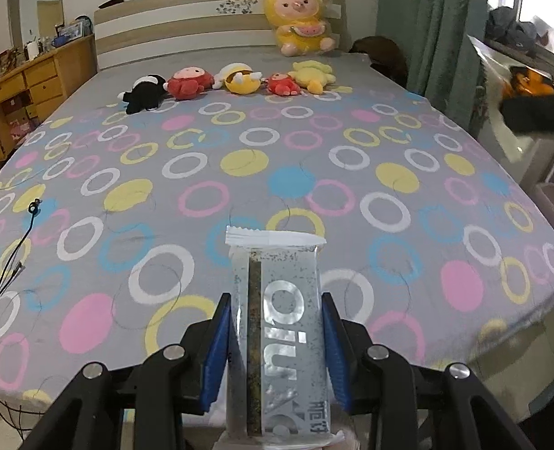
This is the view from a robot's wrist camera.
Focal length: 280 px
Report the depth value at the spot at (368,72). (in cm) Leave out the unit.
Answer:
127.8
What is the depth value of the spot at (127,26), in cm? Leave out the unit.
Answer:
133.8
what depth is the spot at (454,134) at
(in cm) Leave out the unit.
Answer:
79.7
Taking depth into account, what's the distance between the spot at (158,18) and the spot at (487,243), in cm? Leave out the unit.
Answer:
210.1
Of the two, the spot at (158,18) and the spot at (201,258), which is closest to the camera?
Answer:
spot at (201,258)
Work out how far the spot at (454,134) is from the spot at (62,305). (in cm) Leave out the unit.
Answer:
116.7
